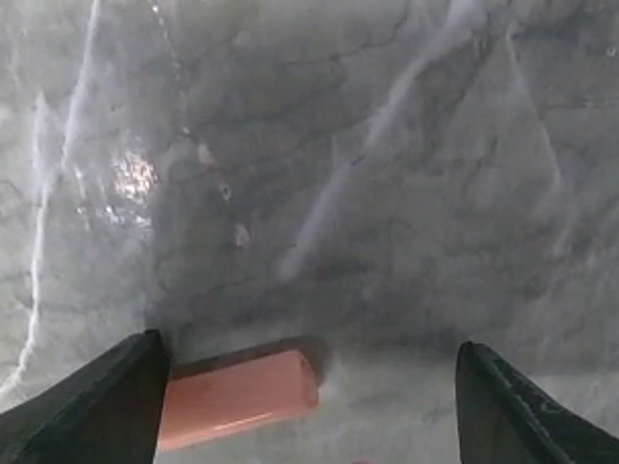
Operator: Which is farther out, the surface at (528, 460) or the surface at (227, 415)?
Robot: The surface at (227, 415) is deeper.
Operator: Which lies at the greater depth: the surface at (534, 29) or the surface at (154, 252)?
Robot: The more distant is the surface at (154, 252).
Operator: Seen from the camera, which is farther off, the surface at (97, 462) or the surface at (454, 309)?
Robot: The surface at (454, 309) is more distant.
Operator: Need depth of the surface at (511, 387) from the camera.
Robot: Estimated at 11.4cm.
Operator: Let me check the distance from the surface at (97, 462) to the surface at (511, 387).
Robot: Somewhere around 5.9cm.
